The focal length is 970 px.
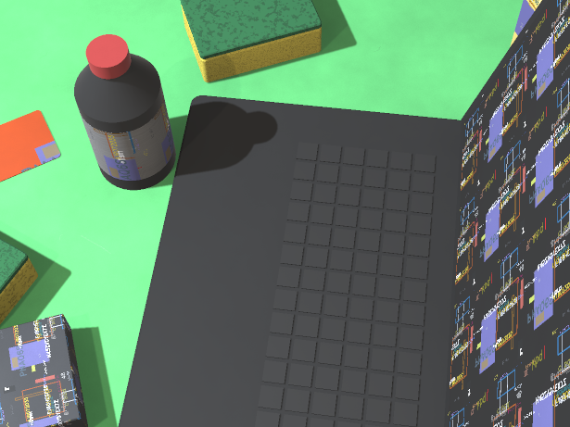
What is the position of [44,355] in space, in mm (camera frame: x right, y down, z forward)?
(-171, 101, 688)

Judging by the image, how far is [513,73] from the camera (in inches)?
27.33

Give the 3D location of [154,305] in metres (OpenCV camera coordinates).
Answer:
(-0.098, 0.069, 0.724)

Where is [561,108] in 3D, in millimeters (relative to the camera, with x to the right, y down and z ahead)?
(167, -63, 590)

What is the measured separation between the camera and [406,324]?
0.712 meters

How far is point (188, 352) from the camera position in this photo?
27.75 inches

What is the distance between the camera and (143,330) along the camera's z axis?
714 millimetres

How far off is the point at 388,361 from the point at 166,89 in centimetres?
31.1

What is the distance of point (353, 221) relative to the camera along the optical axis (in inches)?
29.69

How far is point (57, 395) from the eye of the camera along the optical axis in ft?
2.207

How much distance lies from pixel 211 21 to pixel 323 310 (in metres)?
0.273

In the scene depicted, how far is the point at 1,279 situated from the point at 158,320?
0.389 ft

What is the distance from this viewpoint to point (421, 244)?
743 mm

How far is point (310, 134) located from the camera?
0.796 meters

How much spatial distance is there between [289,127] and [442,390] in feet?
0.823

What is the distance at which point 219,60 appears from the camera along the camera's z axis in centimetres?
81.7
